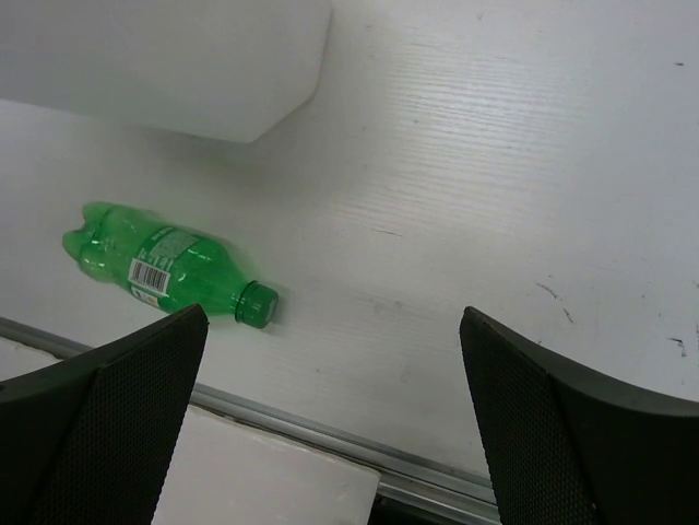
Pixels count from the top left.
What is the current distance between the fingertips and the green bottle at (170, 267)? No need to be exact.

Around 18 cm.

